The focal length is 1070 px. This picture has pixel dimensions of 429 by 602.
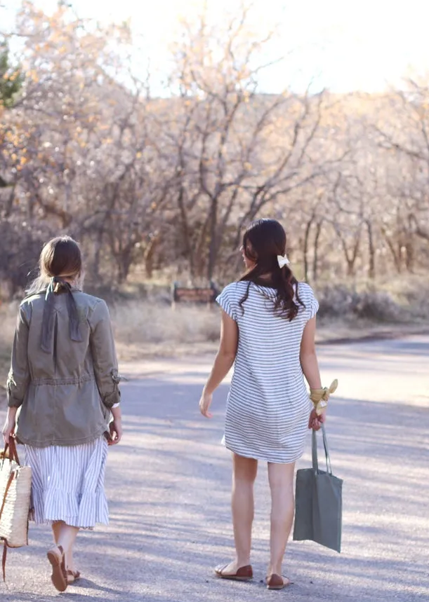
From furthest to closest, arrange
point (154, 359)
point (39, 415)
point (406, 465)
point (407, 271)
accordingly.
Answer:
point (407, 271)
point (154, 359)
point (406, 465)
point (39, 415)

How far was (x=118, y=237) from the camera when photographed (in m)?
38.7

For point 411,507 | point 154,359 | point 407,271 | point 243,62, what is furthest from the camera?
point 407,271

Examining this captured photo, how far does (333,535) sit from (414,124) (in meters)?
40.4

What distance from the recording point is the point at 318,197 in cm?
4437

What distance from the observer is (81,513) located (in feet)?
17.8

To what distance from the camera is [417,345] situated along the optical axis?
84.8 feet

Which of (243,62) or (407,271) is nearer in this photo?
(243,62)

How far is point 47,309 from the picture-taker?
5357 mm

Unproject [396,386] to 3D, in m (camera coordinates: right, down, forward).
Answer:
(2.74, 1.29, 16.26)

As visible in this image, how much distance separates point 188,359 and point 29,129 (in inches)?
251

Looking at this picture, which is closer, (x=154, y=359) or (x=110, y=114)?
(x=154, y=359)

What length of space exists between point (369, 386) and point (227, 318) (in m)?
10.8

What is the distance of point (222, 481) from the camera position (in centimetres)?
841

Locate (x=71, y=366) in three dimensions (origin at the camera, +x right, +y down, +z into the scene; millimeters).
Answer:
(-711, 325, 5366)

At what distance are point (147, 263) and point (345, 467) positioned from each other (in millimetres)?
35030

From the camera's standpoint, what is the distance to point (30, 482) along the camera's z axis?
5.36m

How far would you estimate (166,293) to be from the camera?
30.1m

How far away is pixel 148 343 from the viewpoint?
22739 mm

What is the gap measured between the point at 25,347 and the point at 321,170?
1119 inches

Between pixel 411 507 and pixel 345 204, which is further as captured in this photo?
pixel 345 204

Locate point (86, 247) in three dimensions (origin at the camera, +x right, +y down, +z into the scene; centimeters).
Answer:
(-429, -180, 3579)

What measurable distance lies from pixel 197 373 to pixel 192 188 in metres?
18.2
